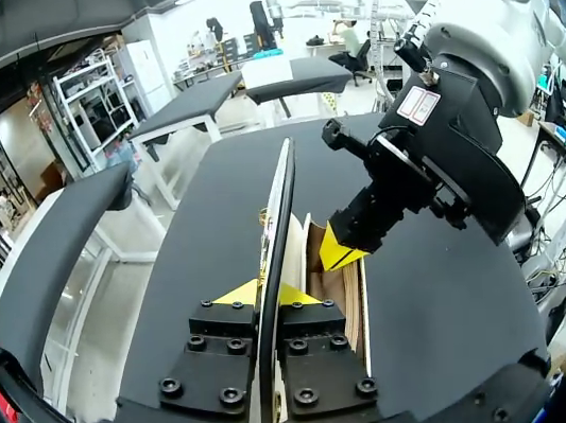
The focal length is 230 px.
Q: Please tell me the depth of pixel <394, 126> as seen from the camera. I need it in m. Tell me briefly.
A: Relative to the camera, pixel <394, 126> sits at a depth of 0.127 m.
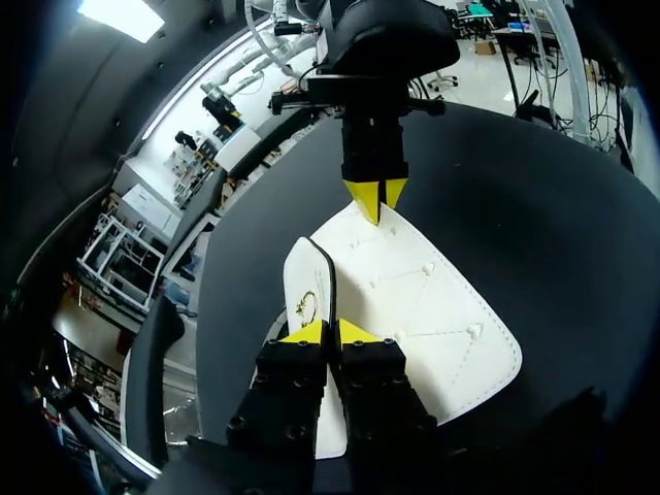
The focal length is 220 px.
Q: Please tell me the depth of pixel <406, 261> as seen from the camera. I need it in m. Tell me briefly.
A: Relative to the camera, pixel <406, 261> sits at a depth of 0.138 m.
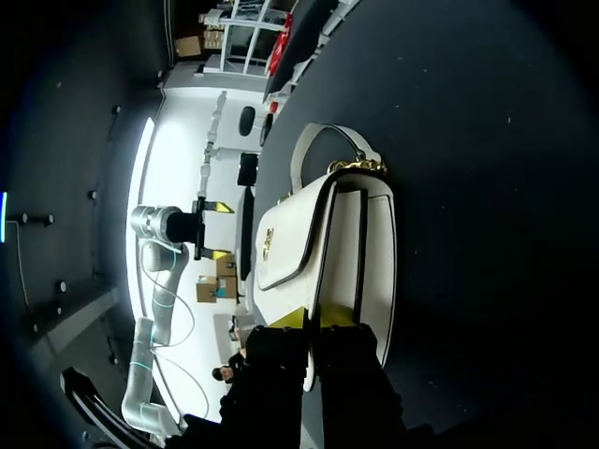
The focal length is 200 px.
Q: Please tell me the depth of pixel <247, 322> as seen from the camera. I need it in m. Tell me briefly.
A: Relative to the camera, pixel <247, 322> sits at a depth of 2.545 m.
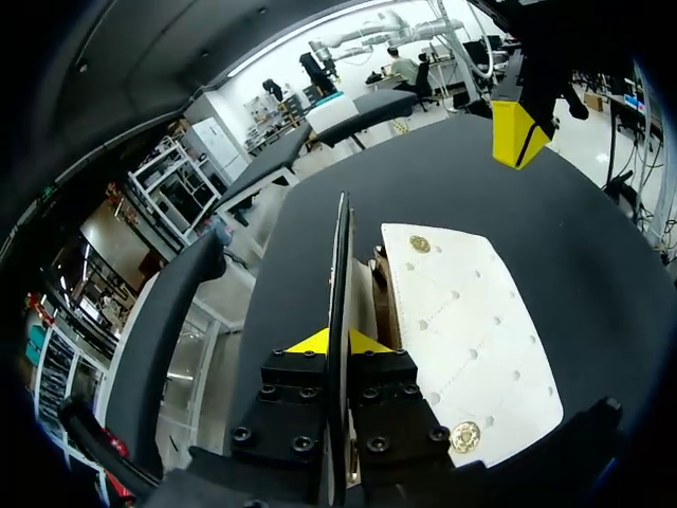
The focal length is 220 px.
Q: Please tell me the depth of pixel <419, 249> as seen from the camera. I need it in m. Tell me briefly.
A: Relative to the camera, pixel <419, 249> sits at a depth of 0.172 m.
